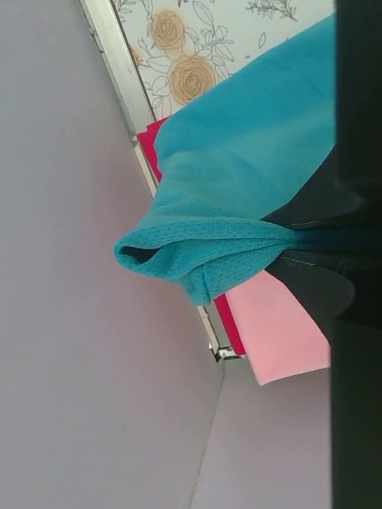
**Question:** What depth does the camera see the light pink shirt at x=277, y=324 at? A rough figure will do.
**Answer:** 33 cm

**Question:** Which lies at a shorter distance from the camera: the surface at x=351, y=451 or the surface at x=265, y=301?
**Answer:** the surface at x=351, y=451

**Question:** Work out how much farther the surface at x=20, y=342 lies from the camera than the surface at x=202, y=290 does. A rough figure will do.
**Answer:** 8 cm

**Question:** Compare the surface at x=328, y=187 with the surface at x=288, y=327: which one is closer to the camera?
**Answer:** the surface at x=328, y=187

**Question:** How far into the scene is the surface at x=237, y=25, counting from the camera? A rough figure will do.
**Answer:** 28 cm

